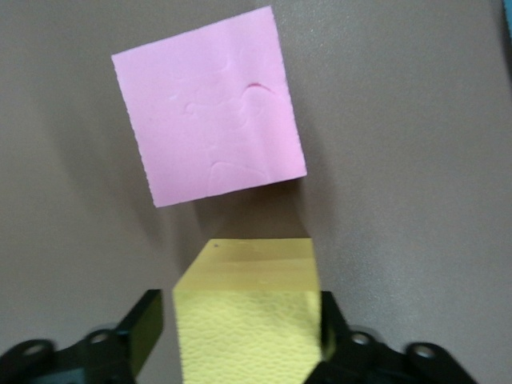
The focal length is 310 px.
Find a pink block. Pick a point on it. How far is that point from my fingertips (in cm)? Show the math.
Where the fingertips would meet: pixel (239, 312), depth ≈ 16.4 cm
Pink block: pixel (209, 103), depth ≈ 11.3 cm
Ahead = object depth − fingertip depth = 11.3 − 16.4 = -5.1 cm
Right of the fingertips ≈ -0.8 cm
Down from the fingertips ≈ -9.6 cm
Total distance = √(ahead² + right² + down²) = √((-5.1)² + (-0.8)² + (-9.6)²) = 10.9 cm
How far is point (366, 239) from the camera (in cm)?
17.8
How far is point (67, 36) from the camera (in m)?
0.17
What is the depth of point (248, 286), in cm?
12.7
